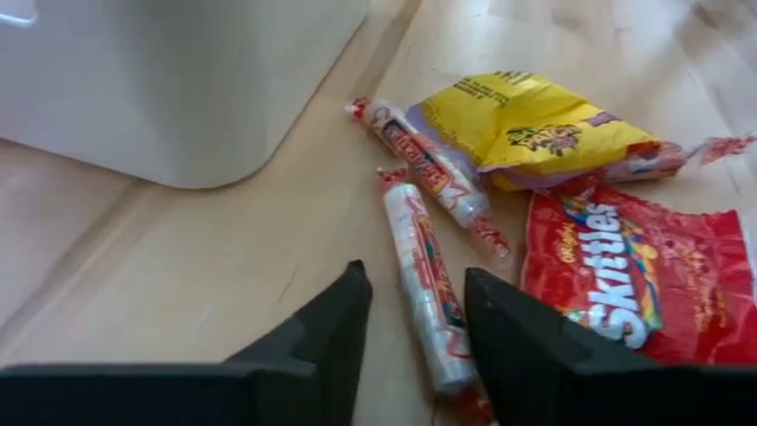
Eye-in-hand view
Q: Lateral offset direction of the yellow packet at pixel (535, 135) relative to the TCP: left or right? Tell me briefly.
A: Right for the yellow packet at pixel (535, 135).
Q: what's the side-to-side gap from the fingers to the shiny red packet at pixel (636, 266)
Give it in inches. Answer in a sentence.
A: My estimate is 2.7 inches right.
Q: From the camera's perspective on the wrist, up or down to point at the yellow packet at pixel (535, 135)? Answer in a sentence.
A: Camera frame says up.
Q: How far does the hand have to reach forward to get level with the yellow packet at pixel (535, 135)? Give it in inches. Answer in a sentence.
A: That'd be 1.3 inches.
Q: From this vantage point, how far off is the shiny red packet at pixel (636, 266)? Give it in inches. Answer in a sentence.
A: That's 4.6 inches.
